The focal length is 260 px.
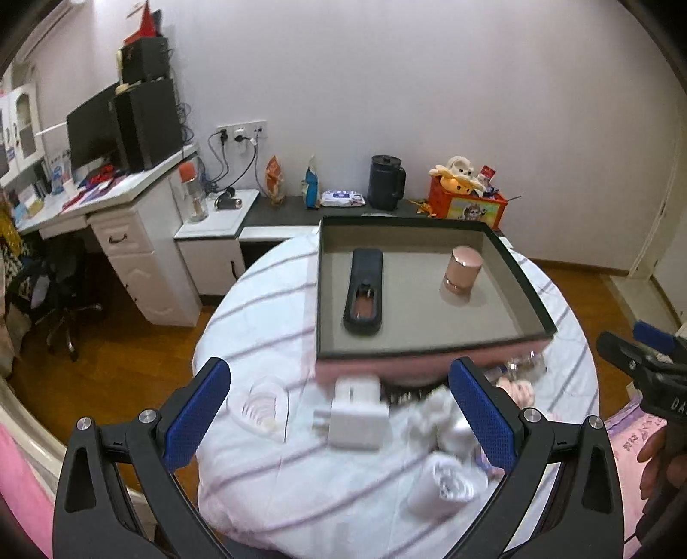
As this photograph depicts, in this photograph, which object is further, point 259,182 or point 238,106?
point 259,182

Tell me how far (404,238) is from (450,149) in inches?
37.12

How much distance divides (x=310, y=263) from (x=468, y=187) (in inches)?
33.71

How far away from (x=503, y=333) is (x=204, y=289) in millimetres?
1228

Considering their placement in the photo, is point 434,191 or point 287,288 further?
point 434,191

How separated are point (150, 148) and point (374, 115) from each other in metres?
0.935

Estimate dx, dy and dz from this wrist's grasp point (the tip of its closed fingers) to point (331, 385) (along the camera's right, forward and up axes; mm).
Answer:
(-5, 122, -68)

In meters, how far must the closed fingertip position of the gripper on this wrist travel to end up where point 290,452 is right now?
0.143

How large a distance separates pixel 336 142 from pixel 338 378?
3.561 feet

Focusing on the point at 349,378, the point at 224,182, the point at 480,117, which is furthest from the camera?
the point at 224,182

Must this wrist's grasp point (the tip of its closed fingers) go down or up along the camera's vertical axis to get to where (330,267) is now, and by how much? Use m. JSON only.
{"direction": "up", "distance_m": 0.056}

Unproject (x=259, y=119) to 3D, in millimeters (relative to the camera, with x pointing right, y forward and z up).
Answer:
(-344, 976, 720)

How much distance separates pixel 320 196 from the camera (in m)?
1.177

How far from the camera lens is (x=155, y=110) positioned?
695 mm

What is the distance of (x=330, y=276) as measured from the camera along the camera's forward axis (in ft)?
1.202

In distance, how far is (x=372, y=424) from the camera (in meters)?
0.201

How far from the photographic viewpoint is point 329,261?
0.391 metres

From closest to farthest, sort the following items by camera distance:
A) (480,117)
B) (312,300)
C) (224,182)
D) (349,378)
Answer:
(349,378) → (312,300) → (480,117) → (224,182)

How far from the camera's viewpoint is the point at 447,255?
40.7cm

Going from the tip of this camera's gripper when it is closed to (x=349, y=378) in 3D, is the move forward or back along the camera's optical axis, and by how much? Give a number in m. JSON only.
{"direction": "forward", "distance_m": 0.105}

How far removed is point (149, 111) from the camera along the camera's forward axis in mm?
662

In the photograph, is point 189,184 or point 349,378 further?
point 189,184

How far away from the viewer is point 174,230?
37.20 inches

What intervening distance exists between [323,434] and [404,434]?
7.6 centimetres

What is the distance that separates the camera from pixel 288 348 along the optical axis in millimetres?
284

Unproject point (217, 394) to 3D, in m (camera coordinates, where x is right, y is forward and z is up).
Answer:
(-0.049, 0.093, -0.045)

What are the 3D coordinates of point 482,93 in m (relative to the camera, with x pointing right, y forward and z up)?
(0.654, 0.832, 0.850)
